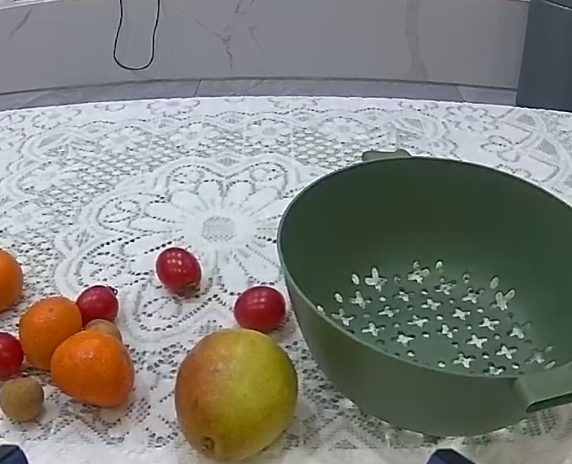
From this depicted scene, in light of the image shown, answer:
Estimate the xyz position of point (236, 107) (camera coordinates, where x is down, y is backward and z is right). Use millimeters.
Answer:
(-141, -683, -54)

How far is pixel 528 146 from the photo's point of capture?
616mm

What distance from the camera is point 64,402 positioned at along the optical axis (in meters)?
0.34

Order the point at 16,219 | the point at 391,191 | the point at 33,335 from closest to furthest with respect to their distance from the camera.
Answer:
1. the point at 33,335
2. the point at 391,191
3. the point at 16,219

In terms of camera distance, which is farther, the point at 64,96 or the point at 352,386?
the point at 64,96

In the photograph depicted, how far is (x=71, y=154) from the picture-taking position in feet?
1.96

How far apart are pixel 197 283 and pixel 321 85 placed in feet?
4.93

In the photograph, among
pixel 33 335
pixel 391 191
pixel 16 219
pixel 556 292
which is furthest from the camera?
pixel 16 219

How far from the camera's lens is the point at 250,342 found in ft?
1.00

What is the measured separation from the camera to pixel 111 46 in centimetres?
180.2

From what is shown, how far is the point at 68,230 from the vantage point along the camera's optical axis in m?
0.48

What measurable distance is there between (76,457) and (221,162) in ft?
1.09

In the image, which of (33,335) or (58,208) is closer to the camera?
(33,335)

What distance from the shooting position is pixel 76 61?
183.2 centimetres

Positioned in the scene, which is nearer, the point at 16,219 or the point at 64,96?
the point at 16,219

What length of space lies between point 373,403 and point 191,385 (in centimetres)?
9.1

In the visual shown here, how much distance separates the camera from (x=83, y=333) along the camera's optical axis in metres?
0.33

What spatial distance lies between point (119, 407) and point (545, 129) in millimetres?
549

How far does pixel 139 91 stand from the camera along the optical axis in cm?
180.5

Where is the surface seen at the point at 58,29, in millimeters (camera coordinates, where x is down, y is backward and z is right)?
(-655, -1770, -697)

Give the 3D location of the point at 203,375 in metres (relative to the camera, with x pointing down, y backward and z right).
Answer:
(0.070, -0.292, -0.040)

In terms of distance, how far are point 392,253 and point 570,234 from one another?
0.413ft

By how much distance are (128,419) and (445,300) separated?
0.736 ft
